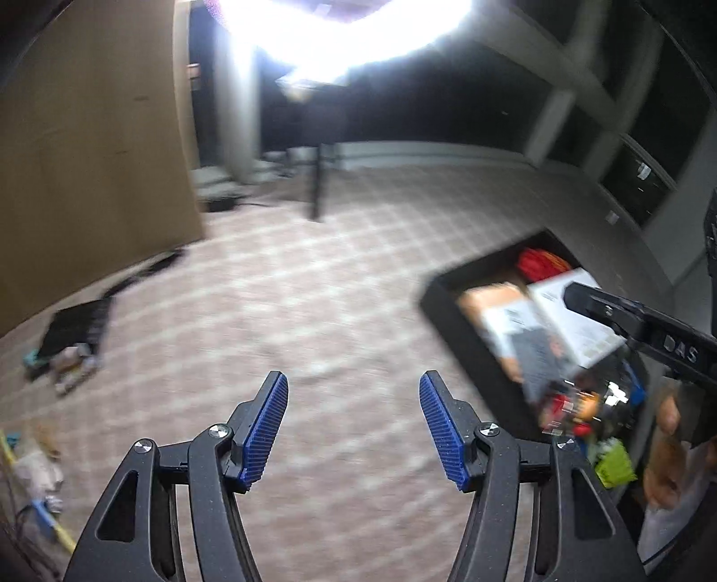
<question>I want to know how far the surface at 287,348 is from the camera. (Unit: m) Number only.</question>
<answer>0.256</answer>
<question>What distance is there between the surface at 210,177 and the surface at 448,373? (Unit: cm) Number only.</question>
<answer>42.6</answer>
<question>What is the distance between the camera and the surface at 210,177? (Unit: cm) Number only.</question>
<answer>35.3</answer>
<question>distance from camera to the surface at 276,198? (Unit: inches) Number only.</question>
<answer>14.6</answer>
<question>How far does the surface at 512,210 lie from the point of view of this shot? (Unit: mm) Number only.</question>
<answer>479</answer>
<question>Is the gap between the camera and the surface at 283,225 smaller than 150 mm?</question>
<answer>no</answer>
